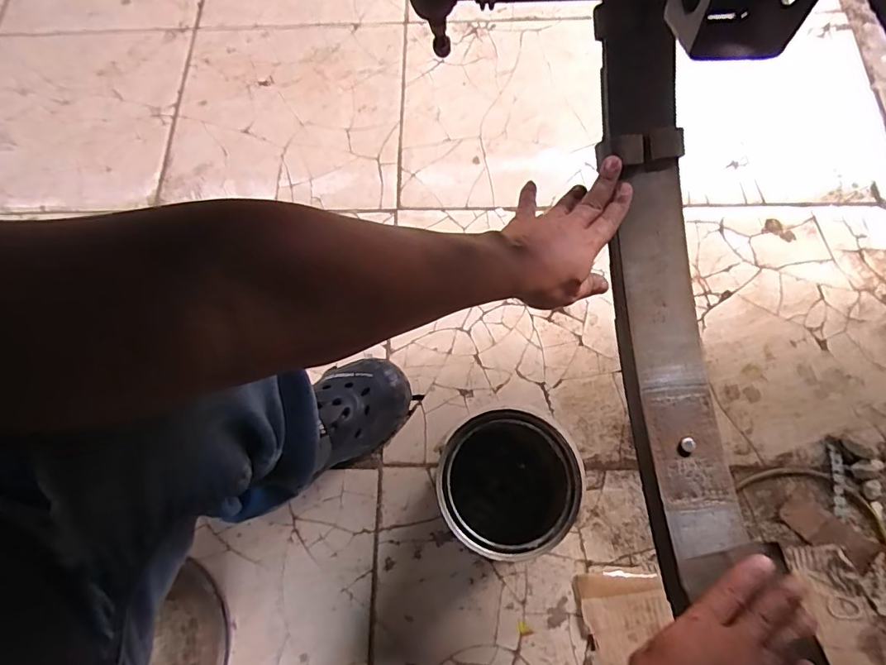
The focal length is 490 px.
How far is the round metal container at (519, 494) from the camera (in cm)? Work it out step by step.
Opposite edges: (509, 408), (509, 562)
Physical span ≈ 18.8 cm
Span in the image = 562 − 408 = 154 px
Depth = focal length × physical span / span in the image = 490 × 18.8 / 154 = 59.8 cm
